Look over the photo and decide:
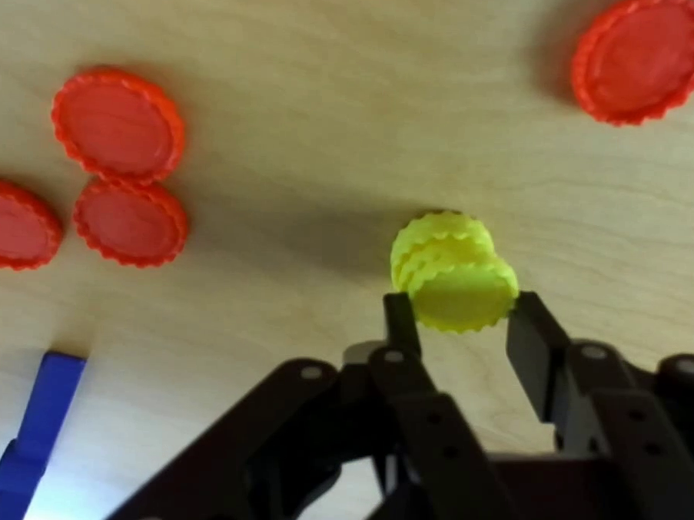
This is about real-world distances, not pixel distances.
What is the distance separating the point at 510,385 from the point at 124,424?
0.561 ft

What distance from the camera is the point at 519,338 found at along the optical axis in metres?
0.16

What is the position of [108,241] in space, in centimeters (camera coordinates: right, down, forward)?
(-7.2, -0.6, 17.3)

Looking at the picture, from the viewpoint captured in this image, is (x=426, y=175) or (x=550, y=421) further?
(x=426, y=175)

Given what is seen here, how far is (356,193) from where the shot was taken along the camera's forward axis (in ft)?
0.54

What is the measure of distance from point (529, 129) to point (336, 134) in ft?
0.17

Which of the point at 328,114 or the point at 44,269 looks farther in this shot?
the point at 44,269

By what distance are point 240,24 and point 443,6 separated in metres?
0.05

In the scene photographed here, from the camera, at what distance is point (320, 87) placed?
0.14 meters

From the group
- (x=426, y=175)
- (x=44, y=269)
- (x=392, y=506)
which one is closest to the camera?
(x=392, y=506)

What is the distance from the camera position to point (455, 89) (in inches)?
5.59

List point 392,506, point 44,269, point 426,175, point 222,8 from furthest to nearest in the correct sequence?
point 44,269, point 426,175, point 222,8, point 392,506

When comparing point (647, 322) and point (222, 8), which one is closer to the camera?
point (222, 8)

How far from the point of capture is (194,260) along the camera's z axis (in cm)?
18.5

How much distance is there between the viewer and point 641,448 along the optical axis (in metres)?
0.09

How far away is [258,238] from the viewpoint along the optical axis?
0.584ft

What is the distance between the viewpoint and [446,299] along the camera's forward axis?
158mm

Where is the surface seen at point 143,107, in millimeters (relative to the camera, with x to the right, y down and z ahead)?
(-51, -38, 142)

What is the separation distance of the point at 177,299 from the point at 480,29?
0.13m

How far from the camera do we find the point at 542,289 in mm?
191

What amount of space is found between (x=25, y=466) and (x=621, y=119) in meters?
0.24

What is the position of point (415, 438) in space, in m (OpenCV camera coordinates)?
(0.011, 0.029, 0.091)

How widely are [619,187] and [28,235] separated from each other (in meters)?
0.17
